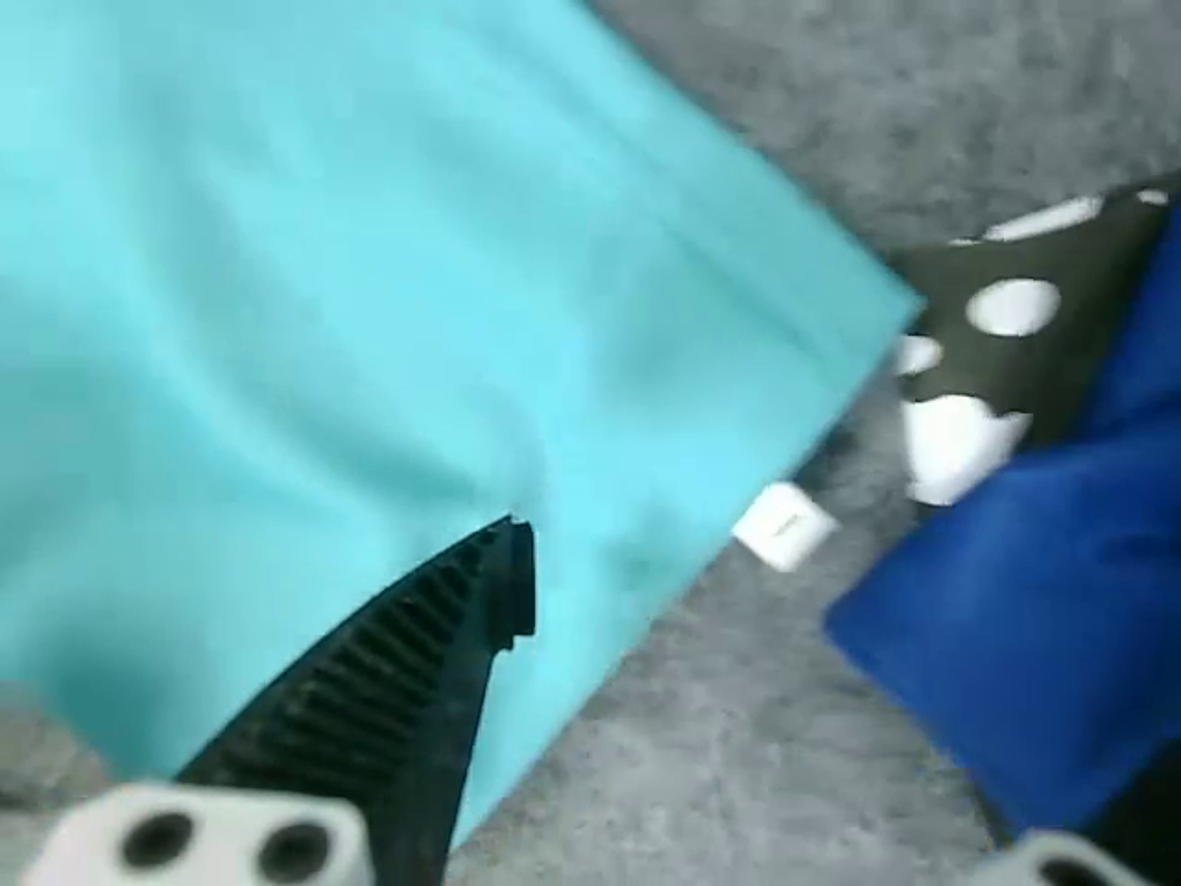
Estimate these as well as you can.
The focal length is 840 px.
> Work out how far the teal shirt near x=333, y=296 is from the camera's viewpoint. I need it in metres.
0.161 m
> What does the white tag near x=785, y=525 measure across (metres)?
0.016 m
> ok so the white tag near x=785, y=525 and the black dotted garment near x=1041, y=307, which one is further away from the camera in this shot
the white tag
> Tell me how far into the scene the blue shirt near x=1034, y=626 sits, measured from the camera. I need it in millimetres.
130 mm
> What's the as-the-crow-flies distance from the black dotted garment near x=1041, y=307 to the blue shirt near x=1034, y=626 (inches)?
2.0 in
